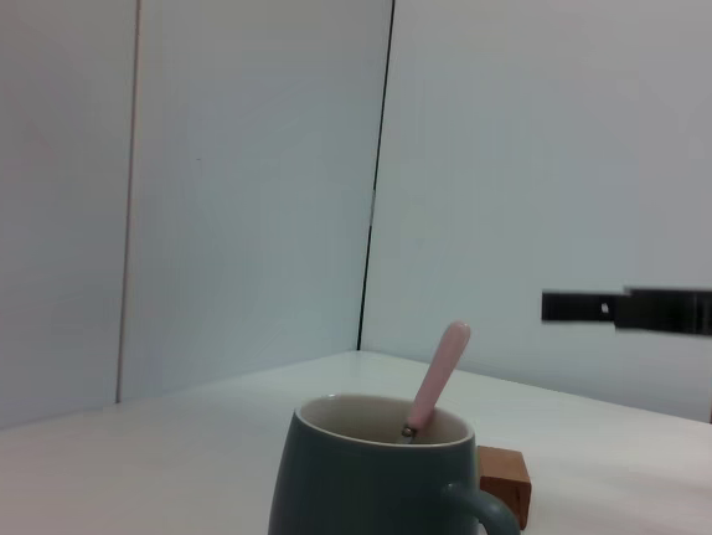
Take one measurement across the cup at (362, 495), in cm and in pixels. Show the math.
Actual size ≈ 9.0 cm
Endpoints: (274, 495), (488, 495)
Apparent size = 488 − 274 = 214 px
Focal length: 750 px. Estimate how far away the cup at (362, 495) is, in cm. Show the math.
Distance = focal length × actual size ÷ apparent size = 750 × 9.0 ÷ 214 = 31.5 cm
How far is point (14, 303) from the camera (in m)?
0.520
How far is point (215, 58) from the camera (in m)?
0.644
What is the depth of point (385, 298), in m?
0.936
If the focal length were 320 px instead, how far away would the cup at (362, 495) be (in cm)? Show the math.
Distance = focal length × actual size ÷ apparent size = 320 × 9.0 ÷ 214 = 13.5 cm
